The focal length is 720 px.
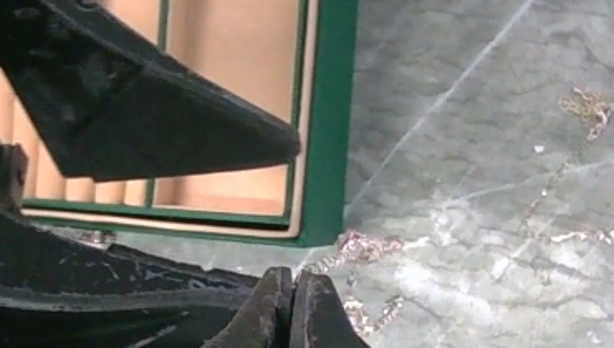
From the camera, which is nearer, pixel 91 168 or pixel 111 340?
pixel 111 340

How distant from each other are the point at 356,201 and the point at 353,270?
0.111 feet

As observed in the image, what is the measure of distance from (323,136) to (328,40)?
0.137ft

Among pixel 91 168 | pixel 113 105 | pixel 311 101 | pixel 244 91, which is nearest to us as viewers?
pixel 113 105

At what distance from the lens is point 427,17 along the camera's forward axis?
1.138 feet

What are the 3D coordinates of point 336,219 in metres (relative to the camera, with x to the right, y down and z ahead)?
(0.014, 0.022, 0.340)

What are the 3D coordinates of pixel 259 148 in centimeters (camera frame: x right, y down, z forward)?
(-1.5, -0.8, 22.4)

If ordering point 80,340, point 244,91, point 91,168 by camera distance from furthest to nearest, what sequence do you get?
point 244,91
point 91,168
point 80,340

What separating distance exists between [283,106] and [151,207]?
2.89 inches

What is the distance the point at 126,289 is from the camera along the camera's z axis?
0.510 ft

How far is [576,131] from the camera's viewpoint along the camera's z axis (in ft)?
1.06

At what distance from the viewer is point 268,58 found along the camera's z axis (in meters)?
0.32

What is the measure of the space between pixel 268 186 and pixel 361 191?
53 millimetres

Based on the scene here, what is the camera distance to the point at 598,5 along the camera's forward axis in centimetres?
32.4

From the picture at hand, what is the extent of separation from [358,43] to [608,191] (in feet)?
0.45

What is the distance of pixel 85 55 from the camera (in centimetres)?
19.1

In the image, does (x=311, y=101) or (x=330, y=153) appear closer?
(x=311, y=101)

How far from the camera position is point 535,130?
0.33 m

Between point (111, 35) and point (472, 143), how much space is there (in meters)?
0.20

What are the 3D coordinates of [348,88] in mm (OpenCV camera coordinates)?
(20, -41, 349)

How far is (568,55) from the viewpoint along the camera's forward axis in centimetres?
32.6

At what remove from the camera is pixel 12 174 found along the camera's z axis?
20.6cm

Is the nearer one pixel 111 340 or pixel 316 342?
pixel 316 342
